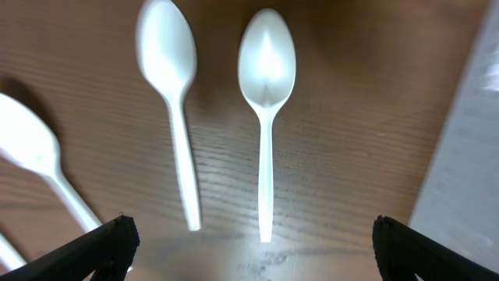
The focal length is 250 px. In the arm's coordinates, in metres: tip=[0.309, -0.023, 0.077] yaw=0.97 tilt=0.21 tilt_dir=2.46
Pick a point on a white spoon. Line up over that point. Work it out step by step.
White spoon: pixel (267, 58)
Going straight down, the gripper lands at: (247, 154)
Gap right in the picture ≈ 0.012 m
Gap up in the picture ≈ 0.068 m
Picture right, in the arm's axes = (cos(yaw), sin(yaw)) = (cos(0.97), sin(0.97)) = (0.565, 0.825)
Picture up, in the arm's axes = (-sin(yaw), cos(yaw)) = (-0.825, 0.565)
Move = gap right × picture right + gap up × picture up = 0.012 × (0.565, 0.825) + 0.068 × (-0.825, 0.565) = (-0.049, 0.048) m
New position = tip + move = (0.309, -0.023) + (-0.049, 0.048) = (0.260, 0.025) m
Length of the move = √((-0.049)² + 0.048²) = 0.069 m
Lined up before the move (within 0.02 m)? 0.069 ≥ 0.02, so no
